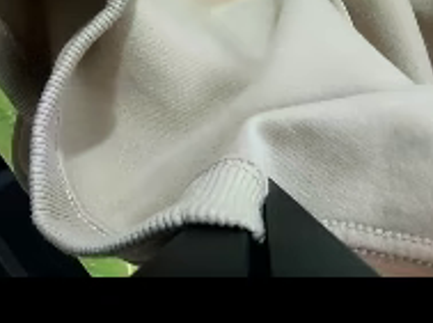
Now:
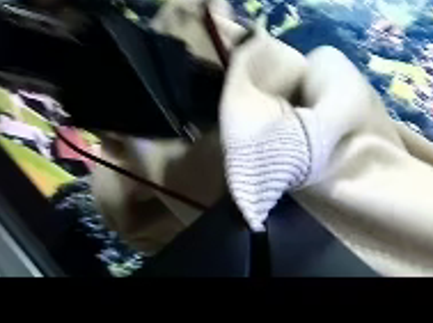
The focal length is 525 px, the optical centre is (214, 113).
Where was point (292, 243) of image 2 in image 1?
on the gripper
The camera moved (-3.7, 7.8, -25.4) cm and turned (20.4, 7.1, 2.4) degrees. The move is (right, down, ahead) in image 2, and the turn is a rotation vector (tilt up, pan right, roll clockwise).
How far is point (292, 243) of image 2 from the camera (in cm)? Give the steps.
Same point in image 1: it moves with the camera, so can't triangulate
Depth by eye ~ 11.7 cm
